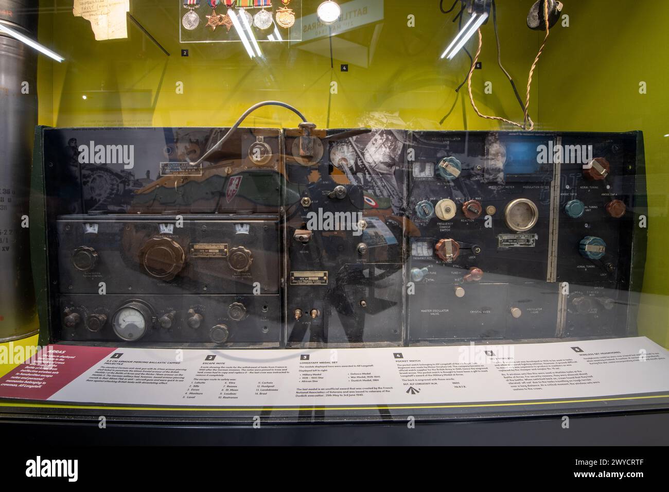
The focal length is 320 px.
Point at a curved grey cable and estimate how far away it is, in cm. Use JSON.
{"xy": [241, 120], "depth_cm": 52.0}
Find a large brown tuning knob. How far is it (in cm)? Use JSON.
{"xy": [162, 258], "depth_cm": 52.3}
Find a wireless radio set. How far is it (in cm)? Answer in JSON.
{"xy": [340, 235], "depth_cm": 54.5}
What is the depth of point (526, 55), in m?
0.656
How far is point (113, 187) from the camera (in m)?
0.539
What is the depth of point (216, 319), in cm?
54.7
